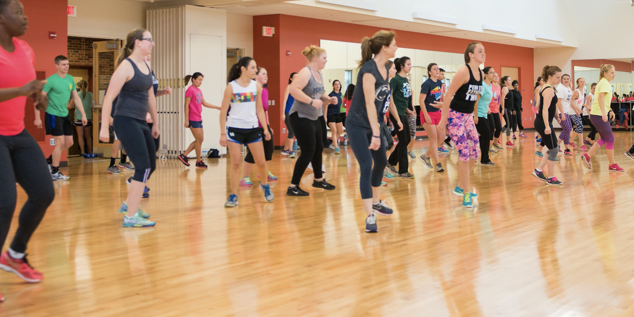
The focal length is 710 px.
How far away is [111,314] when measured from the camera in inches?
141

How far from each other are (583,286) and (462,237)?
5.13 ft

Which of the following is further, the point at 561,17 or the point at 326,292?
the point at 561,17

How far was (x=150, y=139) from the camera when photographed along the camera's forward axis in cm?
620

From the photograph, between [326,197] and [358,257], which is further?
[326,197]

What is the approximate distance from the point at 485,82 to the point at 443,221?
5787 millimetres

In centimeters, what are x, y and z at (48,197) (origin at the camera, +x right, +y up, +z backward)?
(-144, -20, -398)

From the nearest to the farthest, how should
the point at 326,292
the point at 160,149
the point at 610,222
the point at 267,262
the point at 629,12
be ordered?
the point at 326,292 → the point at 267,262 → the point at 610,222 → the point at 160,149 → the point at 629,12

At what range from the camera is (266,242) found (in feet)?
17.5

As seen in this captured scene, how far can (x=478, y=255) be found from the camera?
185 inches

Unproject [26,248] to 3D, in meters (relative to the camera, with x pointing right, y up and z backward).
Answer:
(-1.67, -0.52, -4.29)

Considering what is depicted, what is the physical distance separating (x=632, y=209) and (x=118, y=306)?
15.9ft

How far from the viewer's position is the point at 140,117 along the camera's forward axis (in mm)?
5881

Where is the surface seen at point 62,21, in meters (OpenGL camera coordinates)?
(-4.30, 2.33, -12.38)

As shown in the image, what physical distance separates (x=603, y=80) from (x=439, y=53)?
12.0 meters

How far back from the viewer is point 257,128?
721 cm

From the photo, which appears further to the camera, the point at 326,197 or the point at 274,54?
the point at 274,54

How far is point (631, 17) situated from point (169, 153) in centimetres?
1837

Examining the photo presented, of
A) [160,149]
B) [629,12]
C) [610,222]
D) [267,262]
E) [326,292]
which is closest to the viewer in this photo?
[326,292]

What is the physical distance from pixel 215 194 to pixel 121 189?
1.35 metres

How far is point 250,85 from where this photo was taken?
7.16 m

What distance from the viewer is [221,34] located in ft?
49.4

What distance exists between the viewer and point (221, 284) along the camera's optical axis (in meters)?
4.13
